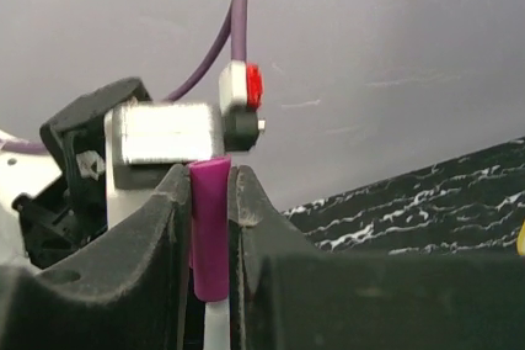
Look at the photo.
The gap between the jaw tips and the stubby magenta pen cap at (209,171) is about 14mm.
